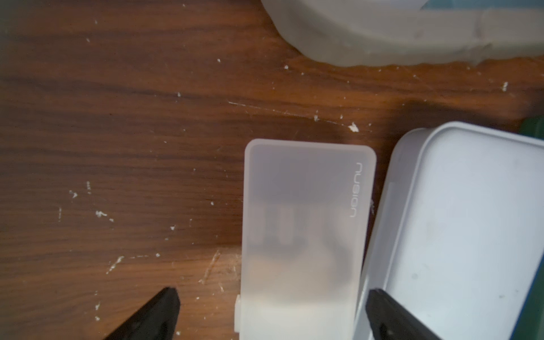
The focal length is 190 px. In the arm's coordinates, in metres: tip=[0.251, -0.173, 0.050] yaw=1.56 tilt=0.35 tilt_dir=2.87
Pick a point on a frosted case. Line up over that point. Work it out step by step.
Frosted case: at (306, 224)
Going straight down, the gripper lands at: (270, 275)
Offset right in the image ≈ 0.020 m
Offset up in the image ≈ 0.027 m
Image right, in the arm's axes = (cos(yaw), sin(yaw)) = (cos(1.56), sin(1.56)) = (0.011, 1.000)
Image up, in the arm's axes = (-sin(yaw), cos(yaw)) = (-1.000, 0.011)
Move = offset right × image right + offset up × image up = 0.020 × (0.011, 1.000) + 0.027 × (-1.000, 0.011) = (-0.027, 0.020) m
Target = tip + move = (0.251, -0.173) + (-0.027, 0.020) = (0.224, -0.153) m
Distance to move = √((-0.027)² + 0.020²) = 0.034 m
Lined up before moving (within 0.02 m)? 0.034 ≥ 0.02, so no
